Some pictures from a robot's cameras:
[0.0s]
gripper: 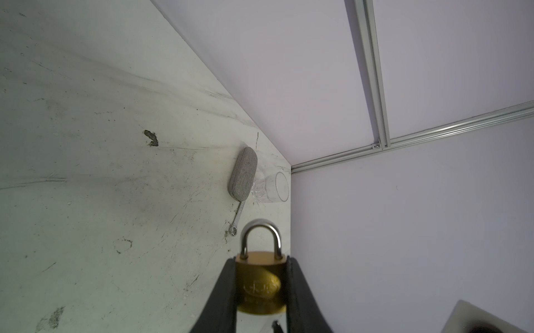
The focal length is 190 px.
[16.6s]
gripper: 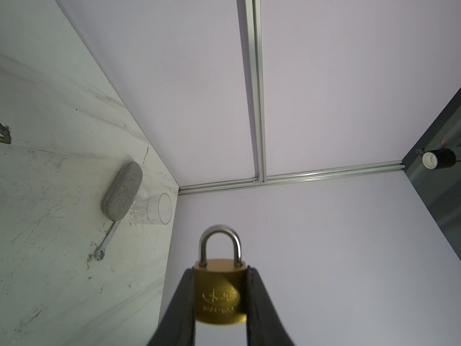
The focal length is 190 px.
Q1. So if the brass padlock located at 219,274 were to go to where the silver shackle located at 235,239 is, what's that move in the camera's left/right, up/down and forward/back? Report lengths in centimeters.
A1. right: 0.7 centimetres, up: 0.9 centimetres, forward: 1.2 centimetres

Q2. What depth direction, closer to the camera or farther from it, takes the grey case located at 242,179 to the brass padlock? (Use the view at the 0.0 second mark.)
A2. closer

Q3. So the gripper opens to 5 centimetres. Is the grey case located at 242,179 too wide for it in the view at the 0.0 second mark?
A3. yes

